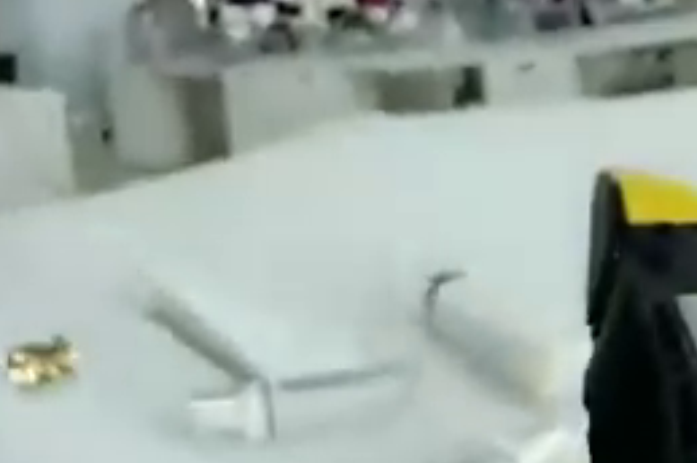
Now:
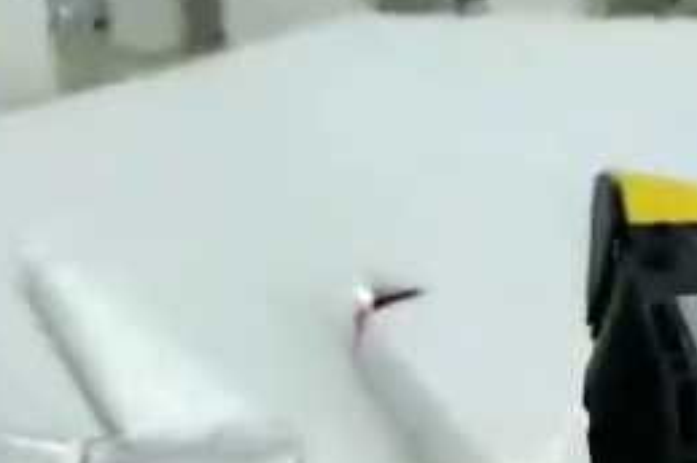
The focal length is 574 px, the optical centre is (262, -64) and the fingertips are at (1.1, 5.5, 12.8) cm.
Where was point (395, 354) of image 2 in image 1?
[459, 308]
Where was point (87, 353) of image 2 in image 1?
[215, 338]
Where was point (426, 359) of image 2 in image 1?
[482, 302]
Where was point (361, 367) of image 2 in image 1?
[430, 325]
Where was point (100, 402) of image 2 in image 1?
[235, 366]
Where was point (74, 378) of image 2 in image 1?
[205, 355]
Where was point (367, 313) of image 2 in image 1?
[432, 291]
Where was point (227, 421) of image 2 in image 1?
[337, 366]
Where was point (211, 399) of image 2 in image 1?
[321, 353]
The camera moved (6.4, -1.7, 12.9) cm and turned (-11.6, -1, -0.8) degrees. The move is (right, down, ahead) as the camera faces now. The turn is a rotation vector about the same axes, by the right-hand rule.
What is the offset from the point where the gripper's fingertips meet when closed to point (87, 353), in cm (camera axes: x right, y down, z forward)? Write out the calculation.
Same point in image 1: (215, 338)
Lens distortion: too large to triangulate
Estimated depth ≈ 22.1 cm
Right of the camera ≈ -8.8 cm
Down from the camera ≈ 20.9 cm
Offset = (right, down, depth) - fingertips = (-8.8, 20.9, 22.1) - (1.1, 5.5, 12.8) = (-9.9, 15.4, 9.3) cm
Is that point where the fingertips would close? no
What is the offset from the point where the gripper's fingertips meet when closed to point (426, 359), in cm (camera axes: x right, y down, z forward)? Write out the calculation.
Same point in image 1: (482, 302)
Lens distortion: large, but it has little effect on this depth
With the camera's turn undone = (482, 302) rotated by (11.6, 1, 0.8) degrees = (467, 160)
Disparity in y = 160 - 359 = -199 px
Pixels from centre = 160 - (-64) = 224 px
Depth = (focal length * move down - pixels from centre * move ahead) / disparity = (574 * (-1.7) - 224 * 12.9) / (-199) = (-975.8 - 2889.6) / (-199) = -3865.4 / (-199) = 19.4 cm
Right of the camera ≈ 7.2 cm
Down from the camera ≈ 18.6 cm
Offset = (right, down, depth) - fingertips = (7.2, 18.6, 19.4) - (1.1, 5.5, 12.8) = (6.1, 13.1, 6.6) cm
Is that point where the fingertips would close? no
